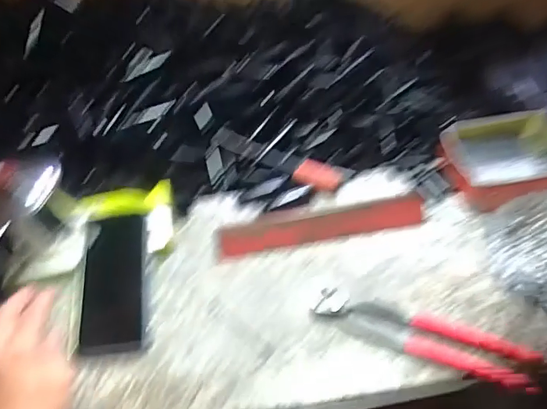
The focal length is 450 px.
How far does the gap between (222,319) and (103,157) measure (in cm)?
26.3

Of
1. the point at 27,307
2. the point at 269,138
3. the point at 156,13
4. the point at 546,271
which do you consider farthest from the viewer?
the point at 156,13

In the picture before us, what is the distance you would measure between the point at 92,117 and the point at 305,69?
0.283m

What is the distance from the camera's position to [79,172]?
55.5 cm

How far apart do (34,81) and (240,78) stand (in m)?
0.283

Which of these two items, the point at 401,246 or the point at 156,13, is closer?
the point at 401,246

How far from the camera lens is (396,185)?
546 mm

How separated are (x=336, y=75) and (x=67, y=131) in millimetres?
353

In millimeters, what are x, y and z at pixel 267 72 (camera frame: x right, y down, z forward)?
(-7, -176, 599)

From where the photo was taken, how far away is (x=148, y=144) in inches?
22.04

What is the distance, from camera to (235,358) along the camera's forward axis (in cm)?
41.6

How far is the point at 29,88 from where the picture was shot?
24.03 inches

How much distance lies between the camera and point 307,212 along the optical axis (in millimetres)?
532

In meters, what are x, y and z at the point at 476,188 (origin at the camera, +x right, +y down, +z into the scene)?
(0.229, -0.018, 0.505)

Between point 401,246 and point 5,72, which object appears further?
point 5,72

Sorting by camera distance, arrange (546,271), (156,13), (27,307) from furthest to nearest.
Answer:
(156,13) > (546,271) > (27,307)

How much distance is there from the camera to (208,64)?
606 mm

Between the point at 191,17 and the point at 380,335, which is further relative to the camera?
the point at 191,17

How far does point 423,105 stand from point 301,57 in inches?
6.88

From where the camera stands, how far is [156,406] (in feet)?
1.296

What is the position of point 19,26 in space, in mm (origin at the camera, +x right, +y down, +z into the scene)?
(-354, -249, 625)

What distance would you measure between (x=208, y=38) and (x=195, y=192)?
22.5 centimetres

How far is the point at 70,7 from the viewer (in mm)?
623
